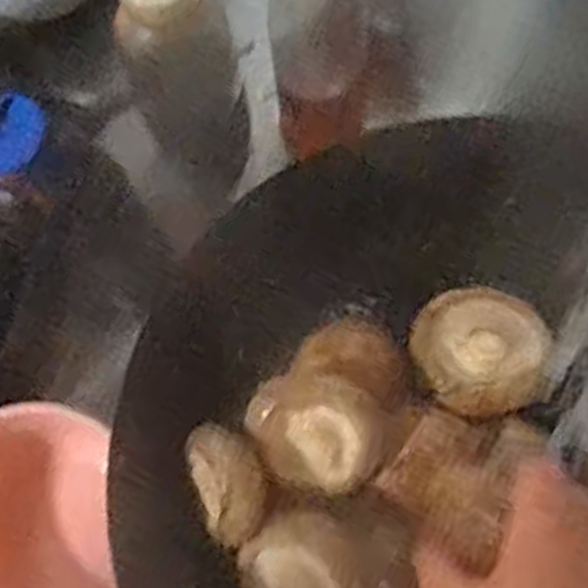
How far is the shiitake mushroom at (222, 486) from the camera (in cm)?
44.7
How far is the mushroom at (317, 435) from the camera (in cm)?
44.6
